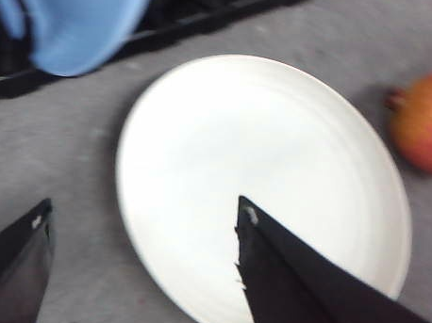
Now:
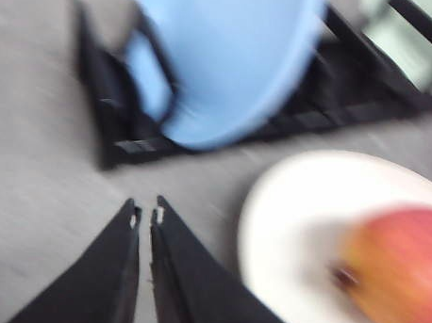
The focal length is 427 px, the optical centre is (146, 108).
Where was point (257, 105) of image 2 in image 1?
[115, 36]
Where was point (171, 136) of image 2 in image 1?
[41, 66]
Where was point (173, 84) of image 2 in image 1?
[28, 13]
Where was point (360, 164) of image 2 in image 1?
[241, 65]
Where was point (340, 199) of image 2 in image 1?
[221, 102]
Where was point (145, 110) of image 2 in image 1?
[11, 35]
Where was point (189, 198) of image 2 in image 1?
[70, 125]
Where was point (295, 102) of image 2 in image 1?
[176, 5]
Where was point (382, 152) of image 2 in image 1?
[267, 43]
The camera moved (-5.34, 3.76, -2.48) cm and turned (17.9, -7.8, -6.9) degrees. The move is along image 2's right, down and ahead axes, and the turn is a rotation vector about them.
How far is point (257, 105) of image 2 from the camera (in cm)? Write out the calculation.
In image 1: (115, 36)
Lens distortion: small
Corrected for the turn = (115, 36) rotated by (-17.9, 7.8, 6.9) degrees = (174, 171)
Parallax in x = 174 - 257 = -83 px
Pixels from centre = 174 - 146 = 28 px
Depth = (focal length * move right - pixels from centre * move ahead) / parallax = (427 * (-5.34) - 28 * (-2.48)) / (-83) = (-2280.18 - (-69.44)) / (-83) = -2210.74 / (-83) = 26.6 cm
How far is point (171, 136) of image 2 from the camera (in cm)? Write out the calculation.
In image 1: (41, 66)
Lens distortion: small
Corrected for the turn = (41, 66) rotated by (-17.9, 7.8, 6.9) degrees = (98, 191)
Parallax in x = 98 - 171 = -73 px
Pixels from centre = 98 - 146 = -48 px
Depth = (focal length * move right - pixels from centre * move ahead) / parallax = (427 * (-5.34) - (-48) * (-2.48)) / (-73) = (-2280.18 - 119.04) / (-73) = -2399.22 / (-73) = 32.9 cm
